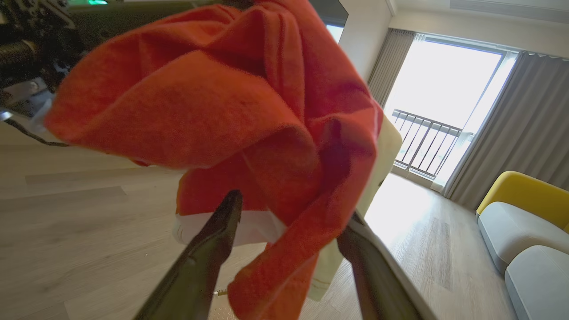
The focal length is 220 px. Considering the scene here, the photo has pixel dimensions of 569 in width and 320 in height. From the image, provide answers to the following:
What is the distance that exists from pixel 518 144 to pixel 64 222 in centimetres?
396.2

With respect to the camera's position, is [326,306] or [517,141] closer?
[326,306]

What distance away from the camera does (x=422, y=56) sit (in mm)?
3128

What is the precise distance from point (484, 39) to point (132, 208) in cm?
379.2

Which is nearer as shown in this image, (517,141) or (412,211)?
(412,211)

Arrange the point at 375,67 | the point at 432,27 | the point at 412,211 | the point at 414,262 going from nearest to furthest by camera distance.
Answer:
the point at 414,262 → the point at 412,211 → the point at 432,27 → the point at 375,67

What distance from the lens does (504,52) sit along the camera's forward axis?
2.587m

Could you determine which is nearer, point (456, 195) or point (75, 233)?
point (75, 233)

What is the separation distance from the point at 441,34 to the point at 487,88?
896 millimetres

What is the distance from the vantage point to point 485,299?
1053mm

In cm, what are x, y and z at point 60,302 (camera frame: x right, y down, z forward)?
(-55.3, 35.2, 51.2)

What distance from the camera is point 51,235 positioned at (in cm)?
67.0

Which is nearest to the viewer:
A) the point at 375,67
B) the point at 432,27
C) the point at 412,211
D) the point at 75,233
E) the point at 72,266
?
the point at 72,266

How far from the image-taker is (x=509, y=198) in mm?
2007

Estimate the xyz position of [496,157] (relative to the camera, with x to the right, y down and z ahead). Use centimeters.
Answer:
(259.7, -4.1, 261.9)

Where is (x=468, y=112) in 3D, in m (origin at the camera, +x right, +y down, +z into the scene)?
(2.452, -0.637, 2.877)

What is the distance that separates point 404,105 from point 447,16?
120.3 centimetres

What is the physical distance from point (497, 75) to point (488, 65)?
0.582 feet

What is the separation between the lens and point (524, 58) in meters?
2.407

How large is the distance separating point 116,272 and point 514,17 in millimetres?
4005

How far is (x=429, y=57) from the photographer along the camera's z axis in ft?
10.119

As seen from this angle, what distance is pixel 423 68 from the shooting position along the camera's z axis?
313.8 centimetres

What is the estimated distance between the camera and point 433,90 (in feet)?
10.125
